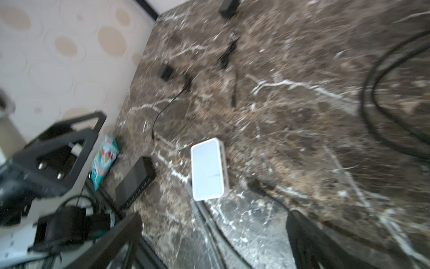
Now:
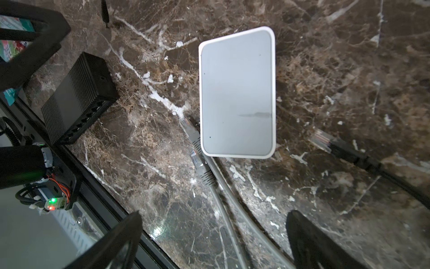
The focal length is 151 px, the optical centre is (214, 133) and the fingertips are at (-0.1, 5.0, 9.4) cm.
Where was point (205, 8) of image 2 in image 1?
[195, 129]
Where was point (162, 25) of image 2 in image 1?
[178, 138]
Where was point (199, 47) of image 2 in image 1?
[191, 148]
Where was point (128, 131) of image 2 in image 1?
[159, 195]
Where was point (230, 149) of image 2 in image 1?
[206, 194]
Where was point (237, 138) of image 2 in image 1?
[208, 188]
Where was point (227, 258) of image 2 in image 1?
out of view
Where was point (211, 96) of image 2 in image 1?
[196, 169]
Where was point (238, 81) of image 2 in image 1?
[206, 161]
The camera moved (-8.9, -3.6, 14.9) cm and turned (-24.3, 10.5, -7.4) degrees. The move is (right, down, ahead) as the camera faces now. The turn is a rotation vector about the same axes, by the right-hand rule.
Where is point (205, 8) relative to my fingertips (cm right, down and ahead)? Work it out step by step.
In image 1: (195, 129)
Lens distortion: small, but non-square pixels can throw off triangulation
Estimated depth: about 16.8 cm
Right of the camera: about -1.1 cm
Down from the camera: about -13.0 cm
Offset = (right, down, depth) - fingertips = (-1.1, -13.0, 16.8) - (-0.1, 5.0, 9.4) = (-1.0, -18.0, 7.4) cm
Between the fingers? no
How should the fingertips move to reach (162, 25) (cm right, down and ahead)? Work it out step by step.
In image 1: (178, 138)
Lens distortion: small, but non-square pixels can throw off triangulation
Estimated depth: about 18.9 cm
Right of the camera: about -6.5 cm
Down from the camera: about -12.6 cm
Offset = (right, down, depth) - fingertips = (-6.5, -12.6, 18.9) - (-0.1, 5.0, 9.4) = (-6.4, -17.6, 9.5) cm
Between the fingers? no
